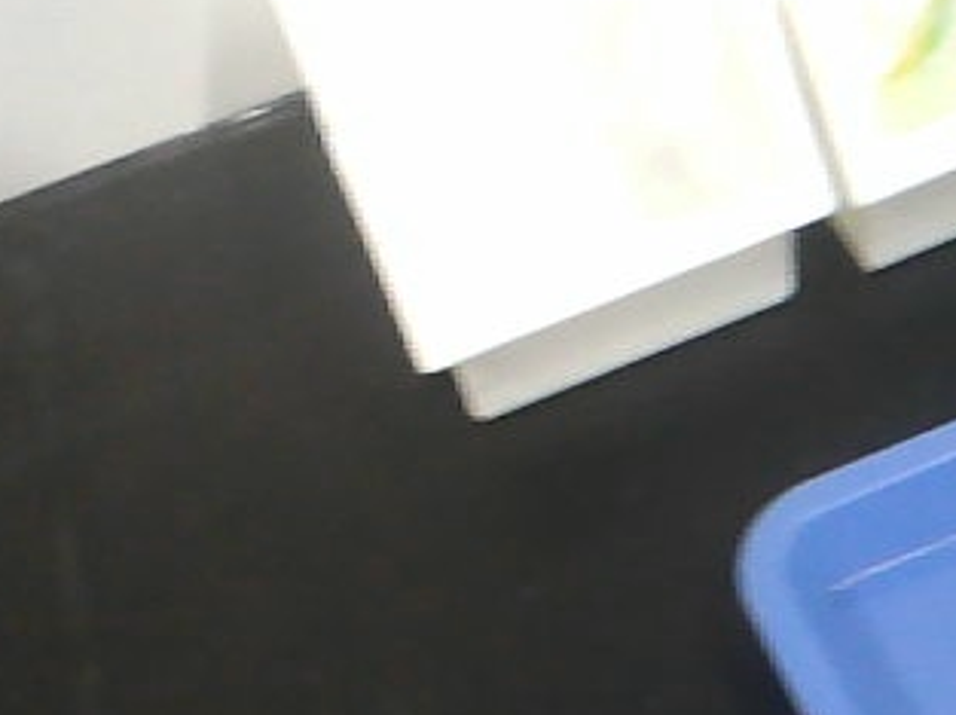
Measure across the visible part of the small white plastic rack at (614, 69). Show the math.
Real span ≈ 15.6 cm
Edges: (336, 174), (774, 10)
Span in pixels = √((774 - 336)² + (174 - 10)²) = 468 px
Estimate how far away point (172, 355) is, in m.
0.62
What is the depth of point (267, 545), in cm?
54.5
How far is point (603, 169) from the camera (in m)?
0.62
